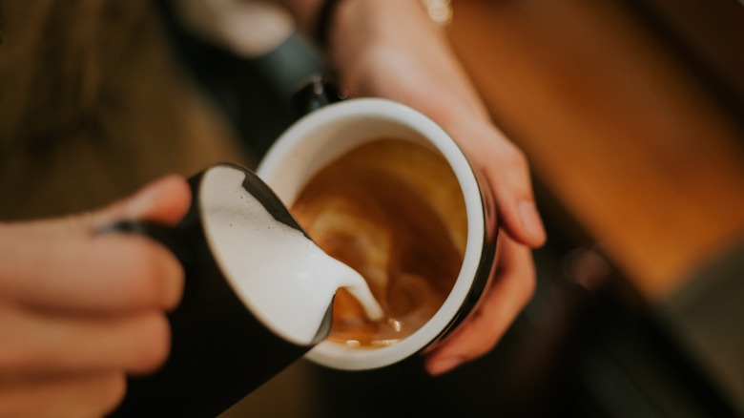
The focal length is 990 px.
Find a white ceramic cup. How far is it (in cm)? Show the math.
Position in the image: (356, 133)
Opposite edges: (333, 104), (449, 333)
Span in the image = √((449 − 333)² + (333 − 104)²) = 257 px
True span ≈ 8.6 cm
Depth = focal length × true span ÷ span in the image = 990 × 8.6 ÷ 257 = 33.1 cm
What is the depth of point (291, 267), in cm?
28.6
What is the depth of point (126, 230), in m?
0.245
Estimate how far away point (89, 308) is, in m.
0.235
